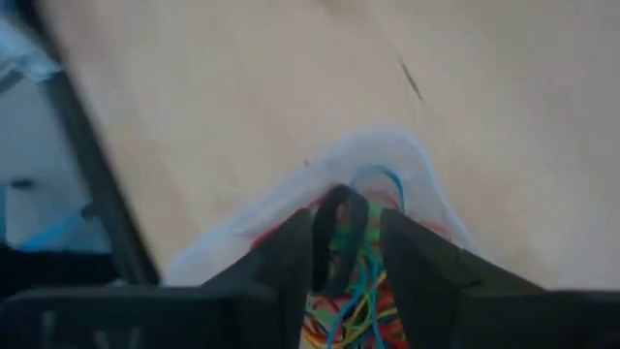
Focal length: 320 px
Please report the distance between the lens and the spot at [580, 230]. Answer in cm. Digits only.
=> 17.2
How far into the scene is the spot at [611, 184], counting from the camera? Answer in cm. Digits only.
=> 17.0
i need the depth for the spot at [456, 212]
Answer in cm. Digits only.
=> 18.6
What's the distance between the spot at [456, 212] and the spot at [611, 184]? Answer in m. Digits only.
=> 0.081
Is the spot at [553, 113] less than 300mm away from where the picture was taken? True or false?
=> true
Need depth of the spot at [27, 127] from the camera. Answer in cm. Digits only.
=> 25.5
